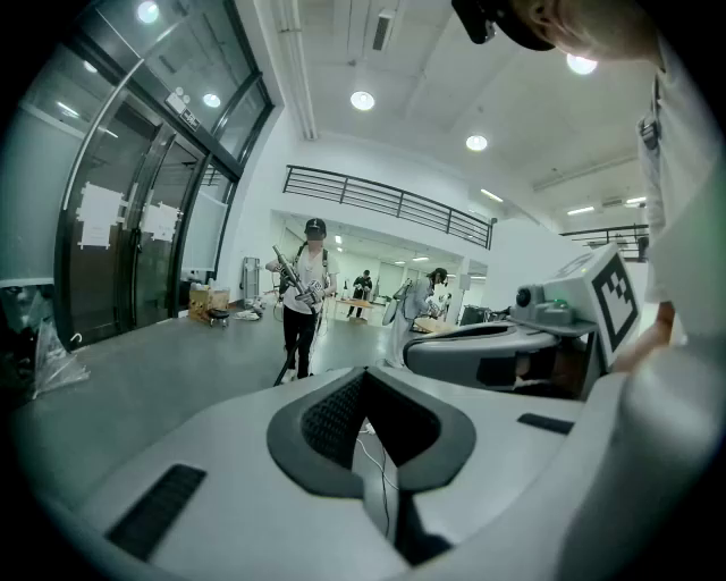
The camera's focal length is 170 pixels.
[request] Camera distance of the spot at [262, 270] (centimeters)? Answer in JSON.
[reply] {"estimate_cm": 417.0}
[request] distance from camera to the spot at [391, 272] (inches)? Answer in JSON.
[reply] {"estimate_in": 329.5}
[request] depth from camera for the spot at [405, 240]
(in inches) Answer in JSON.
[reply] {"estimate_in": 173.4}
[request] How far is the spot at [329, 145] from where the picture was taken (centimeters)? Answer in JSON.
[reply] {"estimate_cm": 410.2}
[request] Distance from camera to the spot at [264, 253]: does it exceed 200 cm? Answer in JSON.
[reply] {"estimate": true}
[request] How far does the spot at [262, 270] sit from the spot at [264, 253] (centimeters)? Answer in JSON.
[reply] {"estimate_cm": 46.7}
